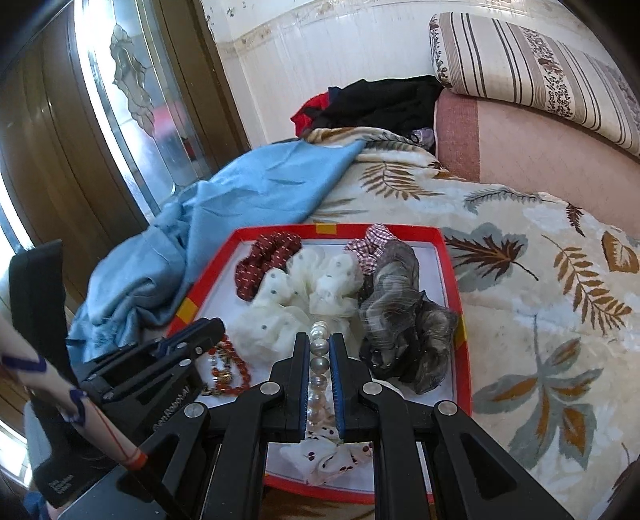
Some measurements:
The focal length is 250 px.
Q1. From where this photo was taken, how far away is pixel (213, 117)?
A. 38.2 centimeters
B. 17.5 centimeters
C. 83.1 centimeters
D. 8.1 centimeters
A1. C

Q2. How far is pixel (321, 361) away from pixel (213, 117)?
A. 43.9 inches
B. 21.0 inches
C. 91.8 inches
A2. A

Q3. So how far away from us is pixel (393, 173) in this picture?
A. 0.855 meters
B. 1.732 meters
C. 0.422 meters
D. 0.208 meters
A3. C

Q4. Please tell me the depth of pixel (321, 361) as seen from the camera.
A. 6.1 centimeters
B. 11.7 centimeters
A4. B

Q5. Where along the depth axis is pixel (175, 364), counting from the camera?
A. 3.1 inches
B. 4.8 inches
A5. B

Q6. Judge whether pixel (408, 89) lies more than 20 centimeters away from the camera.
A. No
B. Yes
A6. B

